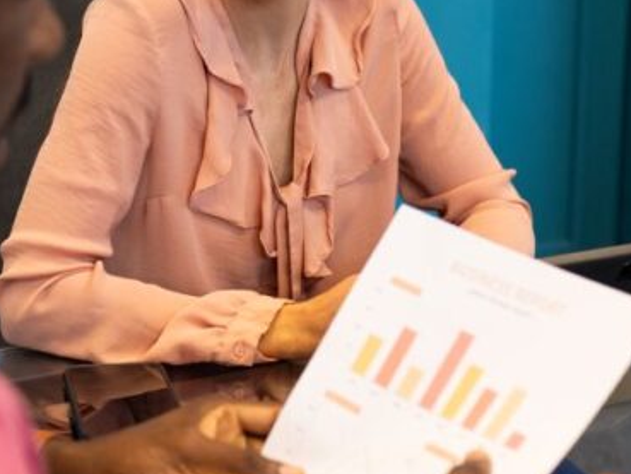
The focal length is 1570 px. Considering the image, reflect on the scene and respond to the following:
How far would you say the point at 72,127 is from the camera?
163cm

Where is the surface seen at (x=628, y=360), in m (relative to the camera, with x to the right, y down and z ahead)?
(0.19, 0.08, 1.00)

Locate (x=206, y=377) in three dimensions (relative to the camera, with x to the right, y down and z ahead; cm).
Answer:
(-10, 13, 141)

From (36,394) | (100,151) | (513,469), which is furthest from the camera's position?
(100,151)

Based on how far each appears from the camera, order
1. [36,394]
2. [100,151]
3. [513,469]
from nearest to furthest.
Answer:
[513,469], [36,394], [100,151]

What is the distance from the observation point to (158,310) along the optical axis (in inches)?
59.7

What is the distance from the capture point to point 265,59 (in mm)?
1771

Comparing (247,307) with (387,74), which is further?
(387,74)

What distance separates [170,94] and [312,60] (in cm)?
20

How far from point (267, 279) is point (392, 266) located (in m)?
0.64

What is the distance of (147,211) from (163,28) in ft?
0.66

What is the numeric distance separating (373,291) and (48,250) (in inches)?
21.4

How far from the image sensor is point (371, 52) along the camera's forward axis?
1.84m

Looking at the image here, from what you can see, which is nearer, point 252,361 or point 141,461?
point 141,461

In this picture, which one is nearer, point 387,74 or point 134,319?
point 134,319

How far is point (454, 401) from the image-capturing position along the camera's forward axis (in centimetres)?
104

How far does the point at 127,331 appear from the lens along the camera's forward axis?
1.51 metres

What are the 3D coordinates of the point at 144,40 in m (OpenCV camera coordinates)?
(-0.18, -0.21, 1.66)

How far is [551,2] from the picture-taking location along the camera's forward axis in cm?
357

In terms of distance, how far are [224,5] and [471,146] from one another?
0.37m

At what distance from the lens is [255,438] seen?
45.4 inches

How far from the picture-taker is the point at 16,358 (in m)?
1.50

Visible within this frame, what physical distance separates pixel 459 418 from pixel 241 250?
74cm
